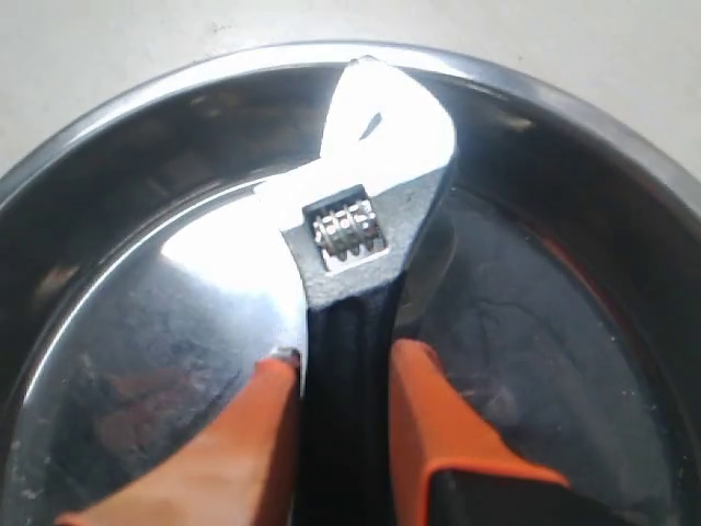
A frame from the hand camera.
The distance between the lens and pixel column 644, row 477 is 13.3 cm.
The estimated depth of pixel column 382, row 156 from the camera is 11.1 cm.
Pixel column 644, row 477 and pixel column 625, row 352 sit about 3.0 cm from each other.
The 3D distance between pixel column 434, row 22 and pixel column 382, row 156 comes to 9.9 cm.
Pixel column 434, row 22 is at a depth of 18.8 cm.
Straight-line distance, pixel column 641, row 416 to pixel column 239, row 295: 11.5 cm.
